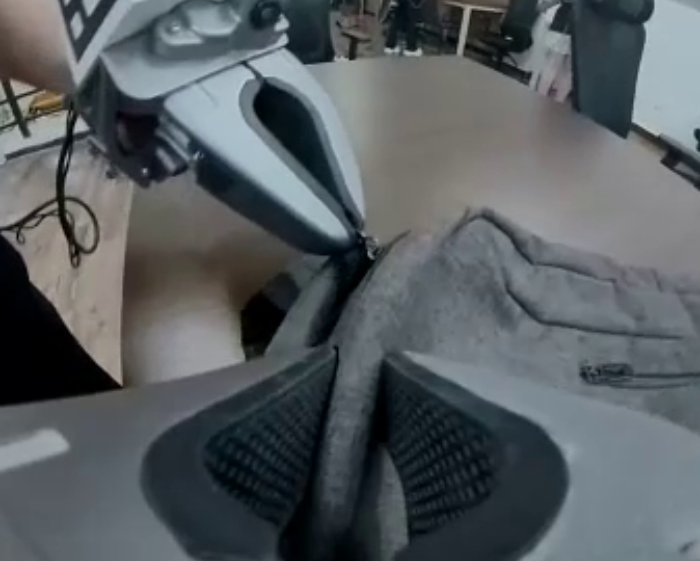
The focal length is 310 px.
> How far is the surface at x=204, y=88 from where the picture was taken? (Unit: millimeters) Just the number.
109
> What is the true 3D distance from the surface at x=212, y=316 to the surface at x=156, y=237? (Unit: millimeters) Just the number.
105
> Report the depth value at the surface at x=563, y=325. (Unit: millimeters) Just the number.
179
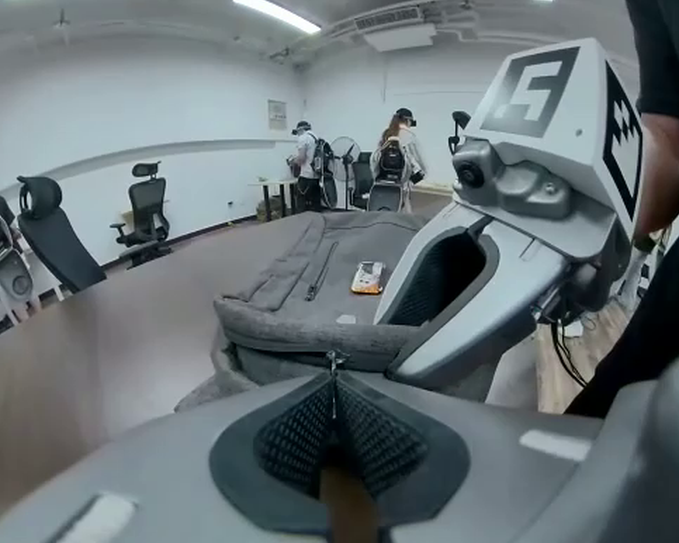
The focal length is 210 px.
> How far is the surface at x=293, y=386 from where the picture was taken? (Unit: millimeters) Just the number.
91
> What is the true 3D distance from the surface at x=501, y=220 to the surface at x=259, y=182? (Unit: millimeters) Just the number.
3365
> Report the depth value at the surface at x=259, y=182. (Unit: millimeters) Just the number.
2920
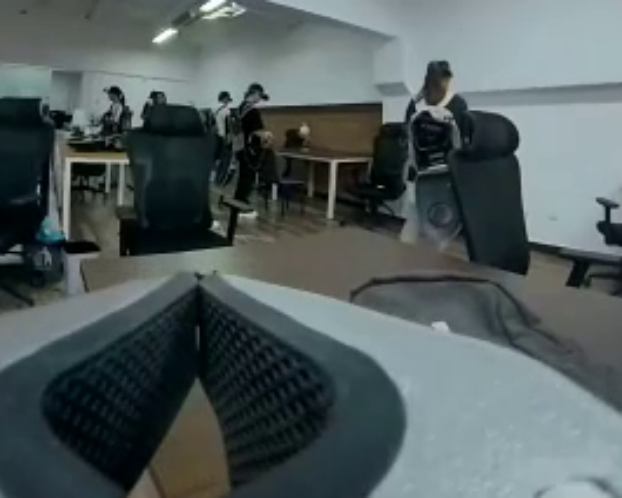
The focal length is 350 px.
> How far is the surface at x=59, y=247 from where the picture was taken? (Unit: millimeters) Just the number.
1729
> What is the true 3D distance from the surface at x=59, y=247 to the surface at x=200, y=405? (Unit: millimeters) Just the number.
1852
> Report the depth value at the surface at x=200, y=405. (Unit: millimeters) Just the number.
374
